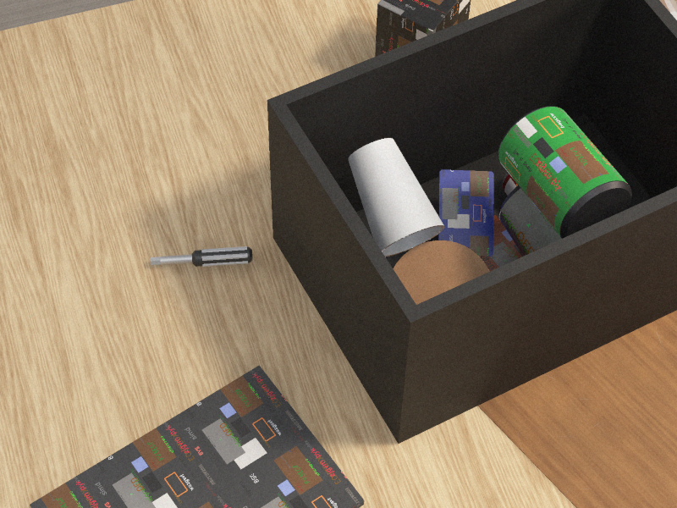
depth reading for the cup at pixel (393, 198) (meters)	1.38
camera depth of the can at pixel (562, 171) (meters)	1.30
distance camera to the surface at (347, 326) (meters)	1.40
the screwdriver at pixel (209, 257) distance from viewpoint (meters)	1.50
